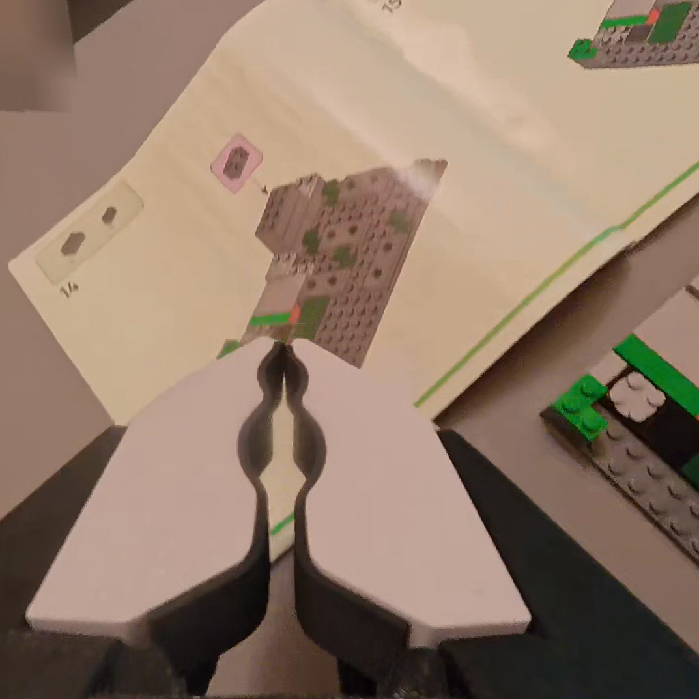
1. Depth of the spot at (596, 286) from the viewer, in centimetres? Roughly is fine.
Approximately 21 centimetres
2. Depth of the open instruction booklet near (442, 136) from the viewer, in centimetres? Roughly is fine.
Approximately 20 centimetres
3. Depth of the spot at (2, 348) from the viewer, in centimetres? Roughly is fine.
Approximately 21 centimetres
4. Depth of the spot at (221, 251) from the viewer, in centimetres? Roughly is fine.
Approximately 22 centimetres
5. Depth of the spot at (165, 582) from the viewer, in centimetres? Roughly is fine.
Approximately 6 centimetres
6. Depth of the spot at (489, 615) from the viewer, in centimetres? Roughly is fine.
Approximately 7 centimetres
